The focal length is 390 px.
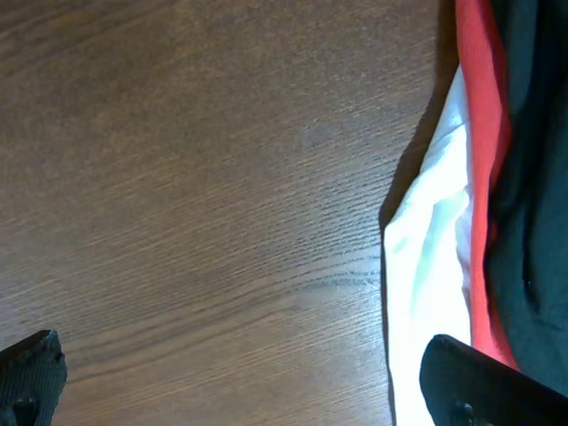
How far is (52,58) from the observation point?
0.563 feet

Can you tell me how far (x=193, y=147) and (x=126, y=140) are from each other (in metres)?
0.035

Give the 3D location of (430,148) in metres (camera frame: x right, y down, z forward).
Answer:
(0.075, -0.033, 0.208)

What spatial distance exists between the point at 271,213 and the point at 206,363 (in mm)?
106

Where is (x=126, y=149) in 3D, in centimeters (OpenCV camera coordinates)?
(-8.1, -3.3, 19.0)

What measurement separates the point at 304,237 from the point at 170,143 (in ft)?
0.292

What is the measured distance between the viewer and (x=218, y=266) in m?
0.217

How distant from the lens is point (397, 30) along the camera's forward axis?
19.2cm

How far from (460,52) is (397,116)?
39mm

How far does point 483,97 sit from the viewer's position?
0.190 m

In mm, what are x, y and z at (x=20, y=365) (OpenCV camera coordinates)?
(-53, 31, 71)

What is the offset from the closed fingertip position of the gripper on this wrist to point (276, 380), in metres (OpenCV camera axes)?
(0.005, 0.073, 0.152)

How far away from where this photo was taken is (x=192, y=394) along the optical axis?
0.792ft

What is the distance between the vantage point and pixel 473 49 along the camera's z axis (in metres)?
0.185

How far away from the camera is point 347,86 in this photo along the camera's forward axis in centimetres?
19.7

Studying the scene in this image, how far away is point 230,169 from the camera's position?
0.201 meters

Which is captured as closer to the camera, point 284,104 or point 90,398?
point 284,104

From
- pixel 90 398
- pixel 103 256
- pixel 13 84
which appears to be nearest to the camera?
pixel 13 84

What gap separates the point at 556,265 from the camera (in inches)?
8.33

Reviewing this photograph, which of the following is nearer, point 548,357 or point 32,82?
point 32,82

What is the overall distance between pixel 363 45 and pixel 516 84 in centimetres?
7.1

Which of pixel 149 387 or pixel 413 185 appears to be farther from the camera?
pixel 149 387

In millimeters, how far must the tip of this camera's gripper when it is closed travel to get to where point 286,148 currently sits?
128

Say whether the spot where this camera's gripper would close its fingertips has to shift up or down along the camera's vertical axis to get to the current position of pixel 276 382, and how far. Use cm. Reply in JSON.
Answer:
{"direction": "down", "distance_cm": 7.5}

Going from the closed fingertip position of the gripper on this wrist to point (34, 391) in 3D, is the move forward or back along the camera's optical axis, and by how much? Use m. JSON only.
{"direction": "back", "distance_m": 0.018}

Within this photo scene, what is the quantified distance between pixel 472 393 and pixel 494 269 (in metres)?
0.158

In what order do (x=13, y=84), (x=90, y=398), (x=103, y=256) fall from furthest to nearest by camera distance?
1. (x=90, y=398)
2. (x=103, y=256)
3. (x=13, y=84)
